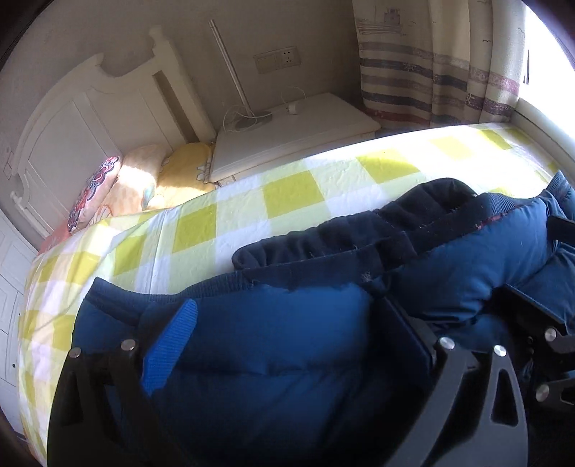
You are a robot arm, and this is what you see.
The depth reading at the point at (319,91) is 79.0 centimetres.
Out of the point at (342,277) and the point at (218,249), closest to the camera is the point at (342,277).
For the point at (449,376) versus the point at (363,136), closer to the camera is the point at (449,376).
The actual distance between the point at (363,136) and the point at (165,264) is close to 60.3 centimetres.
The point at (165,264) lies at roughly 21.1 centimetres from the camera.
